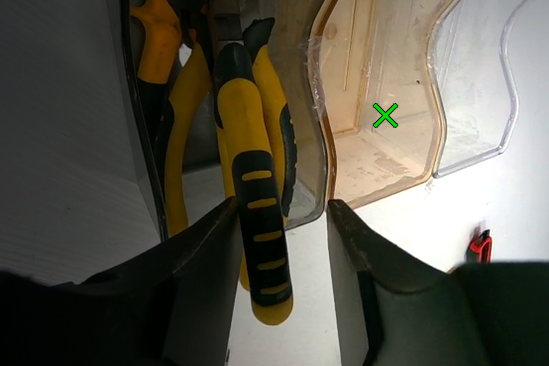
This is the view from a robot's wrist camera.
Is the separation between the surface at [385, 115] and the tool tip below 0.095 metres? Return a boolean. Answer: false
